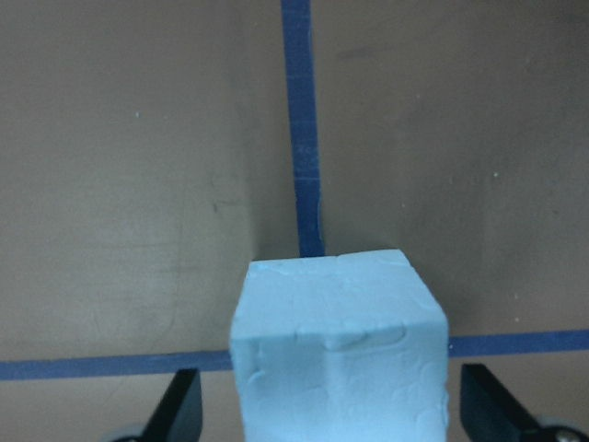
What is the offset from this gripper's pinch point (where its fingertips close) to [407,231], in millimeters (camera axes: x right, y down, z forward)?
(31, -54, 7)

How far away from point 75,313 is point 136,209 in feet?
0.18

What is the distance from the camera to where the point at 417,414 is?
12.0 centimetres

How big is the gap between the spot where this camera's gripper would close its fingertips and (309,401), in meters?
0.04

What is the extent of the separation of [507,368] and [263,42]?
6.50 inches

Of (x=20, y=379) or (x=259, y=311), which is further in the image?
(x=20, y=379)

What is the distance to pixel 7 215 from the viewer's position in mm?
169

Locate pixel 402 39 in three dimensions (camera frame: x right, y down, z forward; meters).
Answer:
(0.037, -0.063, 0.148)

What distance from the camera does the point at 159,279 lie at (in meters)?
0.17

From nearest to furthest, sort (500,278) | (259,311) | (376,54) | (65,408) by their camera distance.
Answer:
(259,311) < (376,54) < (500,278) < (65,408)

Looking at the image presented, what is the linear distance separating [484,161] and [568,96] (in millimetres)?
36

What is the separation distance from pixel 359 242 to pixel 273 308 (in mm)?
54

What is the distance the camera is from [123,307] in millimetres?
179

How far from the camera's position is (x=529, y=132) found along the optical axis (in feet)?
0.51

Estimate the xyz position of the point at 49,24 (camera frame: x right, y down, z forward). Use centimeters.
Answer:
(-8.7, -6.9, 14.9)

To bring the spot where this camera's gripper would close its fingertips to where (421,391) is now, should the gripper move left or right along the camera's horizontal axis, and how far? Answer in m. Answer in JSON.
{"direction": "right", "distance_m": 0.023}

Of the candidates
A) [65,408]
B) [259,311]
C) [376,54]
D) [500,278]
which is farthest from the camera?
[65,408]

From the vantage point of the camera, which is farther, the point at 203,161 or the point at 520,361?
the point at 520,361

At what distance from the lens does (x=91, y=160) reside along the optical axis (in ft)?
0.53

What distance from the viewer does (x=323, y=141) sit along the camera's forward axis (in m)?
0.16

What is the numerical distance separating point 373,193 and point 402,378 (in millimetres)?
71

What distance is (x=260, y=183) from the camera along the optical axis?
0.16 metres

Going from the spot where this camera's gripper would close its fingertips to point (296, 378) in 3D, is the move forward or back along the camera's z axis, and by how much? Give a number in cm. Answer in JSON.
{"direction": "back", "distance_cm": 4.3}

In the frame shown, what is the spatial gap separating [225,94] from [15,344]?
0.14 metres

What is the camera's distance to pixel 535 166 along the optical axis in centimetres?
15.9

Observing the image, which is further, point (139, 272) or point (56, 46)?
point (139, 272)

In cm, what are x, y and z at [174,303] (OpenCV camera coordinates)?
(-5.1, 3.4, 17.8)
